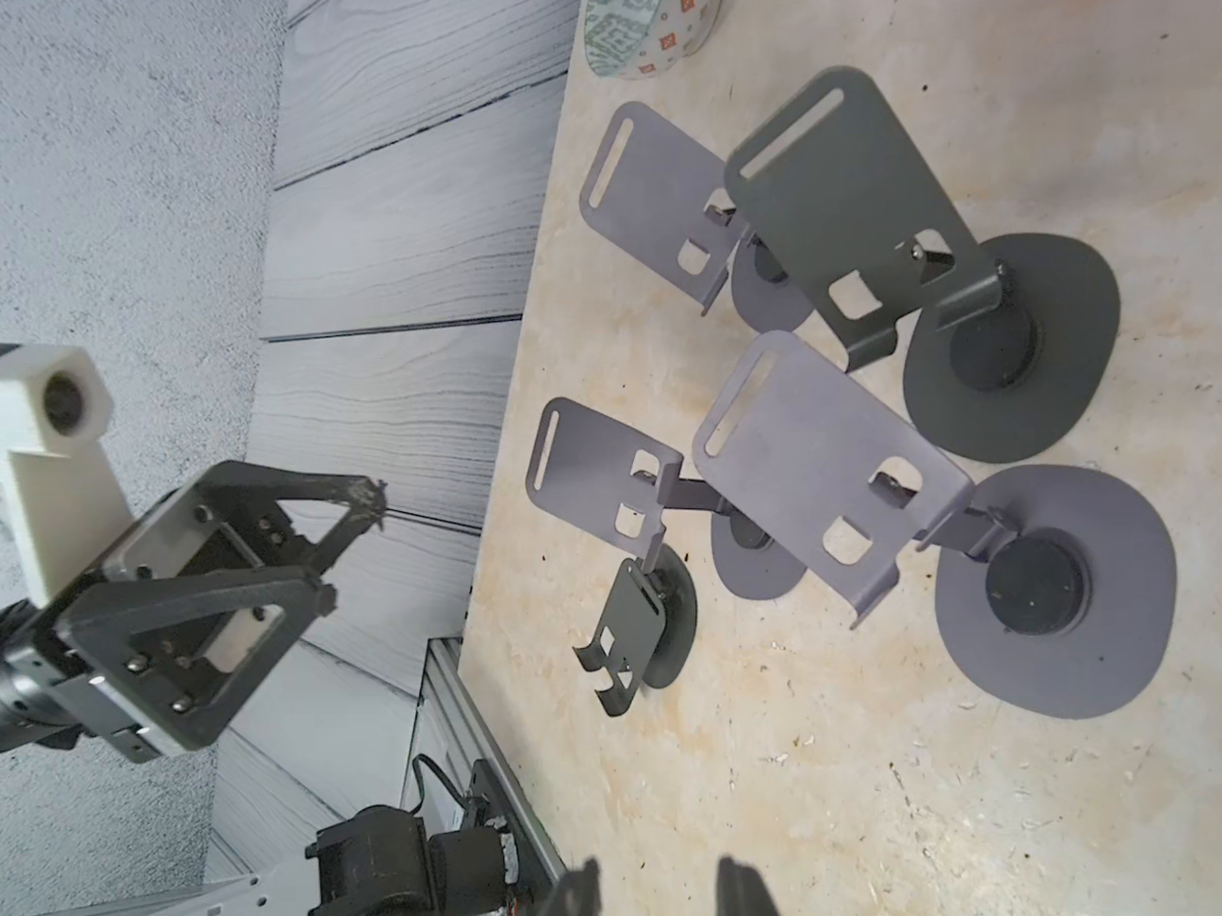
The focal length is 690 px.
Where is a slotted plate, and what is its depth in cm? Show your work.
Location: (808, 442)
Opposite edges: (765, 530), (878, 401)
Apparent size = √((878 − 765)² + (530 − 401)²) = 171 px
Real size ≈ 5.6 cm
Depth = focal length × real size / apparent size = 690 × 5.6 / 171 = 22.6 cm
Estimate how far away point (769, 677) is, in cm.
35.7
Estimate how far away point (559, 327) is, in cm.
60.2
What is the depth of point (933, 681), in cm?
28.2
